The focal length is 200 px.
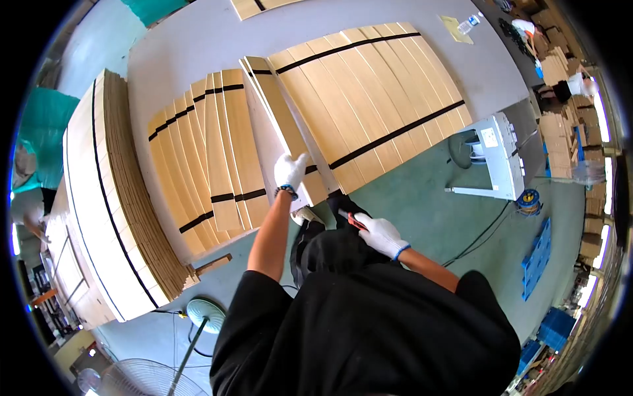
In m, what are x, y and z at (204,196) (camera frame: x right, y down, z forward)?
(-0.355, -0.017, 0.547)

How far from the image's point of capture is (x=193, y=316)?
1.31 meters

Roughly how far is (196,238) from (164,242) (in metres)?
0.18

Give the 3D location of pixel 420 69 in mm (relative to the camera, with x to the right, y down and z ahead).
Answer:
(400, -531, 607)

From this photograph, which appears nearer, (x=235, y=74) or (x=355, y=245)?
(x=355, y=245)

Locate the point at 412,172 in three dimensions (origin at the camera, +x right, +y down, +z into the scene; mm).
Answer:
(713, -231, 1442)

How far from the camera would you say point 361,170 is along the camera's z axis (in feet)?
2.02

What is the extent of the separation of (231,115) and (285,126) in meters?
0.34

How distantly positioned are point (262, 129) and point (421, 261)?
588 mm

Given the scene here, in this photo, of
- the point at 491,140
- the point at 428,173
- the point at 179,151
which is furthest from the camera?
the point at 428,173

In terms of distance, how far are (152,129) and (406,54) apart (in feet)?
3.35

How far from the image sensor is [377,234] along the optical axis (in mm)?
483

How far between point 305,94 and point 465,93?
2.537 ft

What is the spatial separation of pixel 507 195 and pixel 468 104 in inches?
26.58

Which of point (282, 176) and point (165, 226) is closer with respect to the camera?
point (282, 176)

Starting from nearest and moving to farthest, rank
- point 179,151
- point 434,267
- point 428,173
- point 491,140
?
1. point 434,267
2. point 179,151
3. point 491,140
4. point 428,173

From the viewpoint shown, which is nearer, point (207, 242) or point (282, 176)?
point (282, 176)

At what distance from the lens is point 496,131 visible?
78.5 cm

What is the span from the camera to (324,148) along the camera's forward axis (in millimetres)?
600

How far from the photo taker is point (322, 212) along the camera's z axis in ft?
4.69

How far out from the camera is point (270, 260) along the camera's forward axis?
0.35m

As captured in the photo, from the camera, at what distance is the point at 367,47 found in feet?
1.89

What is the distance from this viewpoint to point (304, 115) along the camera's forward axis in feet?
1.91
